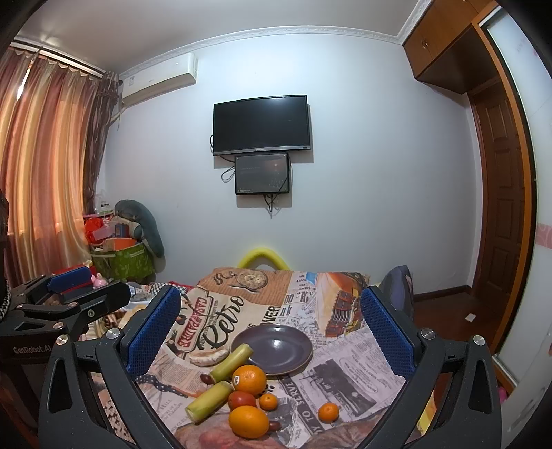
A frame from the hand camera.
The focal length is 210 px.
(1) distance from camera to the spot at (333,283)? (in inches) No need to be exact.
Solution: 30 inches from the camera.
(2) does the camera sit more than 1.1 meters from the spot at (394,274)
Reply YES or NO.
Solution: YES
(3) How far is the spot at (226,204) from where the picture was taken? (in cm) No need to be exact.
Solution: 162 centimeters, roughly.
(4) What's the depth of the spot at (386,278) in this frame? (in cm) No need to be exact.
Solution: Close to 143 centimeters.
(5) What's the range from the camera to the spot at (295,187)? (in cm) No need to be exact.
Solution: I'd say 153 centimeters.
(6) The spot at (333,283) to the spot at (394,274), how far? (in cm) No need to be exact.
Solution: Around 94 centimeters.
